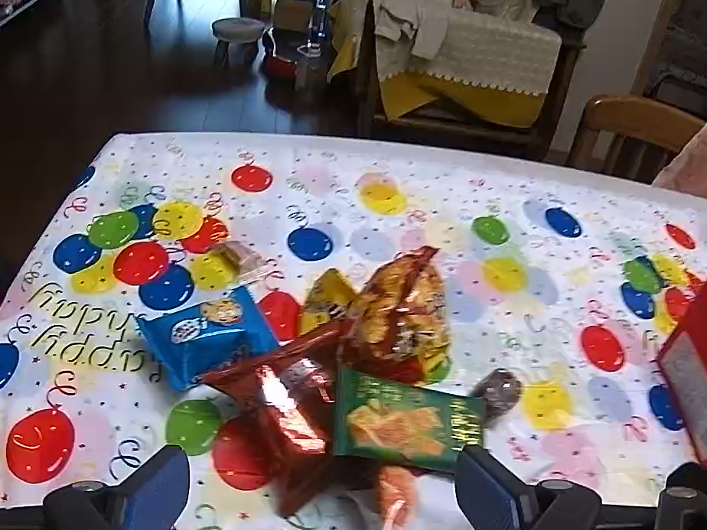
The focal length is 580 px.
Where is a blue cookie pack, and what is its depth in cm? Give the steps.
Pixel: (205, 336)
Edges: (154, 358), (258, 309)
Size in pixels = √((258 − 154)² + (358 − 309)²) = 115 px
Actual size ≈ 7.5 cm
Depth = focal length × actual size / size in pixels = 580 × 7.5 / 115 = 37.8 cm
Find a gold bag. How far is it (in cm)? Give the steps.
Pixel: (403, 313)
Edges: (345, 324), (446, 313)
Size in pixels = √((446 − 345)² + (324 − 313)²) = 102 px
Actual size ≈ 6.3 cm
Depth = focal length × actual size / size in pixels = 580 × 6.3 / 102 = 35.8 cm
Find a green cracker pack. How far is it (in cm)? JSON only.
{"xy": [407, 426], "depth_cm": 29.3}
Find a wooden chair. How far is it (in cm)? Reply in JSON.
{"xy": [628, 130], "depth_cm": 90.5}
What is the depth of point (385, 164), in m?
0.597
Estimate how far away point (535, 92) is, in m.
1.965
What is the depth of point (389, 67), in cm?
192.8
